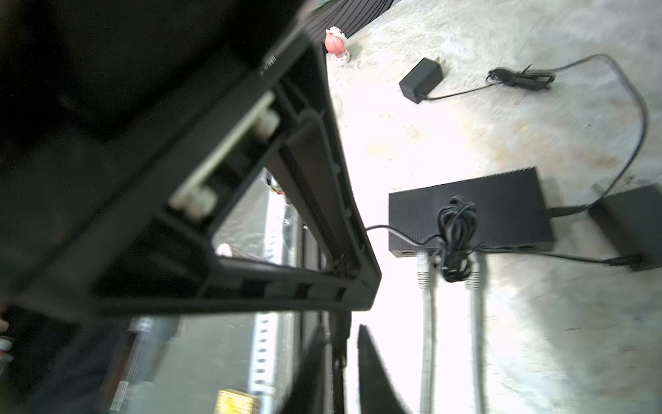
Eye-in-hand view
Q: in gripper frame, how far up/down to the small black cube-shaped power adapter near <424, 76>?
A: 8.9 cm up.
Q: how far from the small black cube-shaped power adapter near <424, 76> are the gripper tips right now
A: 33.4 cm.
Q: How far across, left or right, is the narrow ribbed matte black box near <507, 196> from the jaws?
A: 15.2 cm right.
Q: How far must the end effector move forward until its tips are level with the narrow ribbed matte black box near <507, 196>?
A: 12.7 cm.
